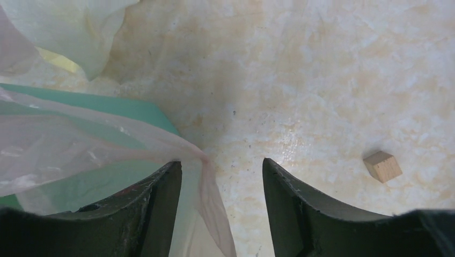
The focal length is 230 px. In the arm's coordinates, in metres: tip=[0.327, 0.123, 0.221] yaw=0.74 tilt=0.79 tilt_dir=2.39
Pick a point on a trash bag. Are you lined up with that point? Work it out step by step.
Trash bag: pixel (70, 27)
Where the gripper would land if lowered vertically: (234, 132)
Offset right in the image: about -0.176 m
Offset up in the image: about 0.124 m
Image right, in the arm's axes = (cos(yaw), sin(yaw)) = (cos(0.74), sin(0.74)) = (0.738, 0.674)
Image up, in the arm's axes = (-sin(yaw), cos(yaw)) = (-0.674, 0.738)
Move = offset right * image right + offset up * image up = -0.176 * (0.738, 0.674) + 0.124 * (-0.674, 0.738) = (-0.213, -0.027) m
Target = tip + move = (0.327, 0.123) + (-0.213, -0.027) = (0.114, 0.096) m
Length of the move = sqrt((-0.213)^2 + (-0.027)^2) = 0.215 m
Lined up (within 0.02 m)? 0.215 >= 0.02, so no
